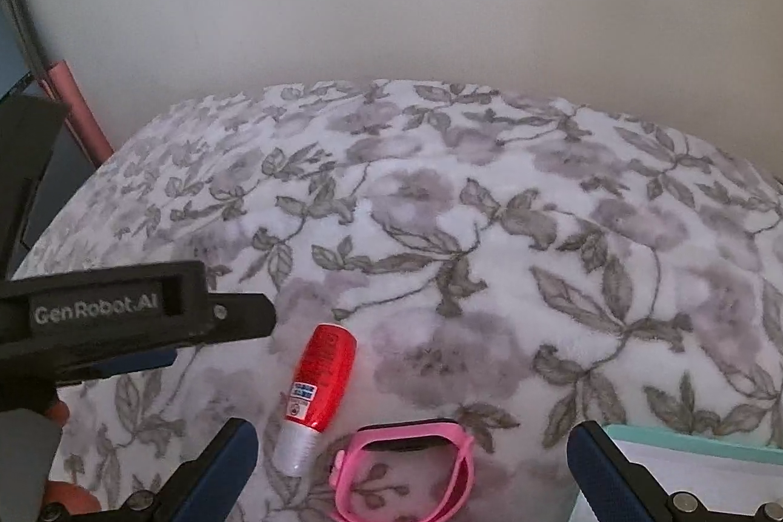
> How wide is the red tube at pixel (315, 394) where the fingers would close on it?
2.5 cm, roughly.
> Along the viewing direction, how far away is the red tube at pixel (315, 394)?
The camera is 16.2 cm from the red tube at pixel (315, 394).
